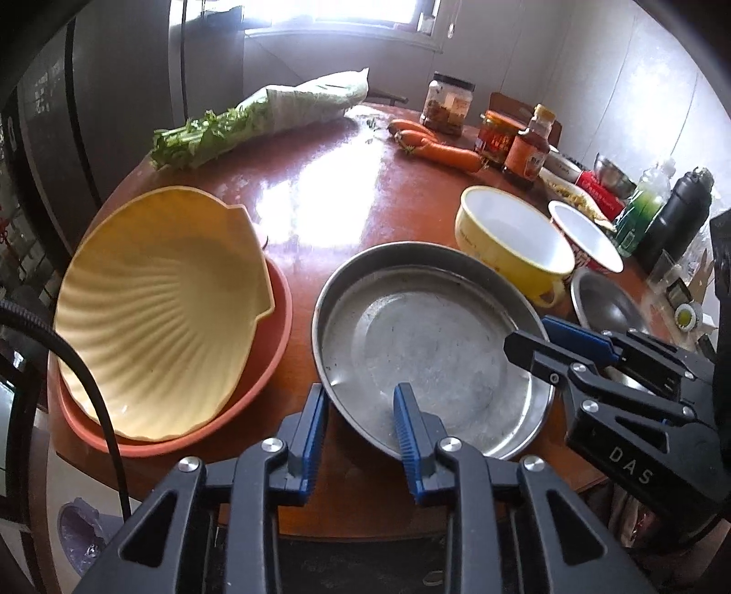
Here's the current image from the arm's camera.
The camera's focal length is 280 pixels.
depth of the yellow shell-shaped plate @ (160, 311)
Give it in centimeters. A rough figure will do. Answer: 13 centimetres
depth of the shallow steel plate @ (425, 338)
Give it in centimeters. A rough figure will do. Answer: 16 centimetres
depth of the red-patterned white bowl @ (587, 238)
Give it in centimeters. A rough figure will do. Answer: 25 centimetres
depth of the orange dish @ (270, 366)
Give it in centimeters. A rough figure will do. Answer: 12 centimetres
depth of the surface at (319, 276)
Give it in centimeters. A rough figure will do. Answer: 19 centimetres
depth of the surface at (350, 350)
Give it in centimeters. A rough figure will do. Answer: 15 centimetres
For this image, determine the depth of the surface at (222, 255). Give it in centimeters. A rough figure will do. Answer: 15 centimetres
Quick one: depth of the surface at (149, 460), in centimeters? A rough figure will do. Answer: 10 centimetres
